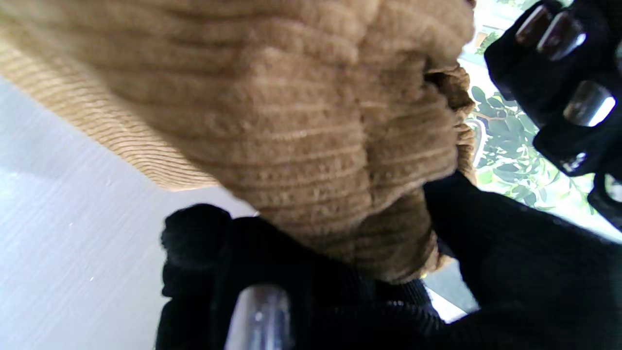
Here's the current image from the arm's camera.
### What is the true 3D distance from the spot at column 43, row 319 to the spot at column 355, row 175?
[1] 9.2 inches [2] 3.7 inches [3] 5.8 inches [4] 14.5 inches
[4] 14.5 inches

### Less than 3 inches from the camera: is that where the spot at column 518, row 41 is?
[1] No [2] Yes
[1] No

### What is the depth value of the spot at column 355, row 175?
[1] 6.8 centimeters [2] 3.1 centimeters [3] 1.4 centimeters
[1] 6.8 centimeters

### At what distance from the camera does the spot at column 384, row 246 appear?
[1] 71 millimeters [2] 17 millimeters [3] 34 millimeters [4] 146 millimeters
[1] 71 millimeters

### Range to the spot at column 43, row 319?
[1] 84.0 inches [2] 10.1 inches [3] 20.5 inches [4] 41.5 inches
[2] 10.1 inches

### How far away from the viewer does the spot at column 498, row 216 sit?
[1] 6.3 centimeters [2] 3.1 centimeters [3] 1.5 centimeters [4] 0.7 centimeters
[1] 6.3 centimeters

